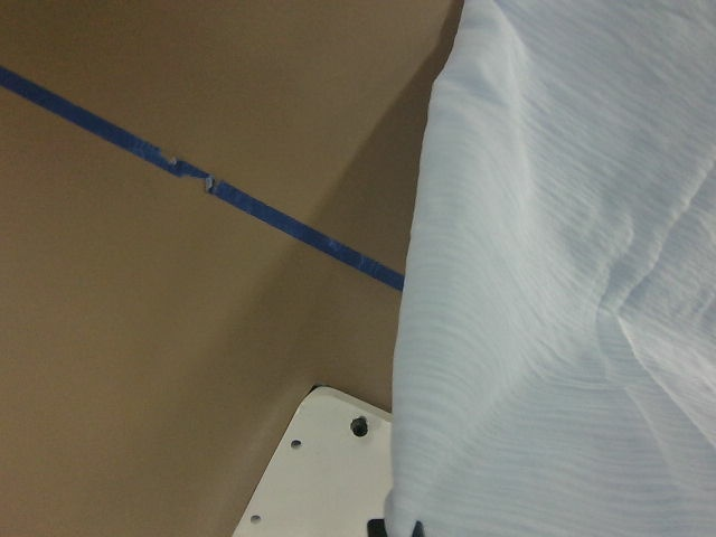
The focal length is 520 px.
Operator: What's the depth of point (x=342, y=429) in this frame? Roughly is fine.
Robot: Estimated at 13 inches.
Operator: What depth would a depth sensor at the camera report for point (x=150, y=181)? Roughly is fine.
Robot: Looks like 12 inches.
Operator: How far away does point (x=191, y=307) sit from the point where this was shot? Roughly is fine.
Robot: I'd say 12 inches.
